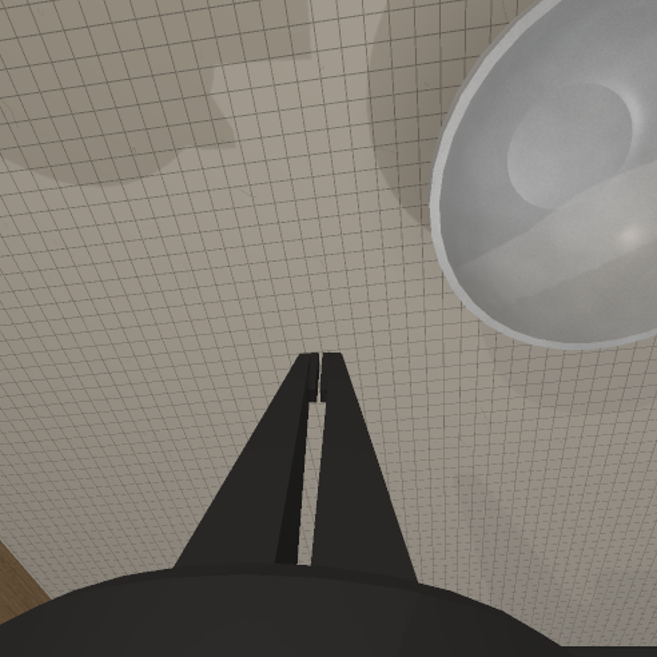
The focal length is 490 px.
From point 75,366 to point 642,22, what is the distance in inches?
10.85

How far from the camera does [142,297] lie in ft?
0.758

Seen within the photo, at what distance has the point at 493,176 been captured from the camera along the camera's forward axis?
192 mm

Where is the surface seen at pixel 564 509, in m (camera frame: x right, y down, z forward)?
(0.151, 0.116, 0.309)

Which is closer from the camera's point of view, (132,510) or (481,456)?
(481,456)

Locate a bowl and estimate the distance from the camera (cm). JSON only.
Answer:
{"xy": [585, 163], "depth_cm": 18.9}

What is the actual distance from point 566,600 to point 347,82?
1.295 feet

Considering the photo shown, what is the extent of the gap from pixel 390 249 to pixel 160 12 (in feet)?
0.392

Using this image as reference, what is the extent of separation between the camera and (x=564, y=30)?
0.514ft

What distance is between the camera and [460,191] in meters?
0.184

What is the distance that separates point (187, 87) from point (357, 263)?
0.095m

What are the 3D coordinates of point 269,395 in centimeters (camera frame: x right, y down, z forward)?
(-3.2, 3.6, 26.2)

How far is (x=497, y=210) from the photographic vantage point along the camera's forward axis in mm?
198

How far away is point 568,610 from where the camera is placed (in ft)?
1.238

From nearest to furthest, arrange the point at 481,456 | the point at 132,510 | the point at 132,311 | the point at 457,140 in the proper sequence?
the point at 457,140 < the point at 132,311 < the point at 481,456 < the point at 132,510

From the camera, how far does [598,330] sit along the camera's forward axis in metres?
0.182

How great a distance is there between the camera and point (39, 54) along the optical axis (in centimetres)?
17.8
